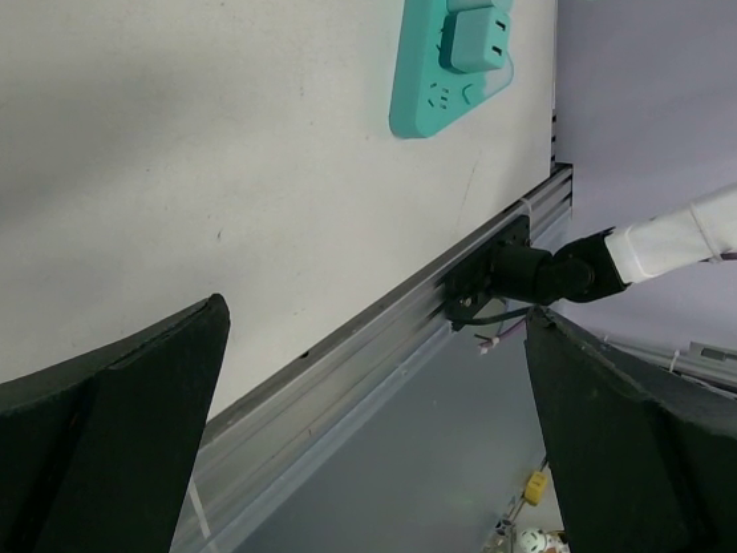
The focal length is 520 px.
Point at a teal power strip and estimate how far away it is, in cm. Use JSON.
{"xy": [432, 95], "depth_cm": 40.3}
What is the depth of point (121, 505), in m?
0.09
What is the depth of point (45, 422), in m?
0.07
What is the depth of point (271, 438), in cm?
36.5
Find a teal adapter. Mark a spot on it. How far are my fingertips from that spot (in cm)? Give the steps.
Where the fingertips would meet: pixel (375, 313), depth: about 14.9 cm
Teal adapter: pixel (453, 59), depth: about 38.9 cm
Ahead = object depth - fingertip depth = 38.9 - 14.9 = 24.0 cm
Right of the fingertips: about 4.9 cm
Down from the fingertips: about -16.2 cm
Straight-line distance = sqrt(ahead^2 + right^2 + down^2) = sqrt(24.0^2 + 4.9^2 + (-16.2)^2) = 29.4 cm
